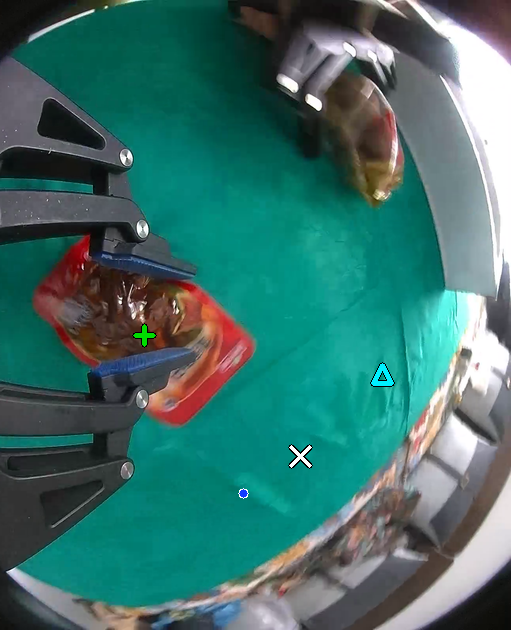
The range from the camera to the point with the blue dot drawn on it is 6.7 inches.
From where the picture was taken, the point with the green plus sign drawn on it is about 4.1 inches away.
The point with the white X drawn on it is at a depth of 7.7 inches.
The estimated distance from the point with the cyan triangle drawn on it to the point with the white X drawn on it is 4.9 inches.
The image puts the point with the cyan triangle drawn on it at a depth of 9.1 inches.
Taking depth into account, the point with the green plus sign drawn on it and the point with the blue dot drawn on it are 6.7 inches apart.
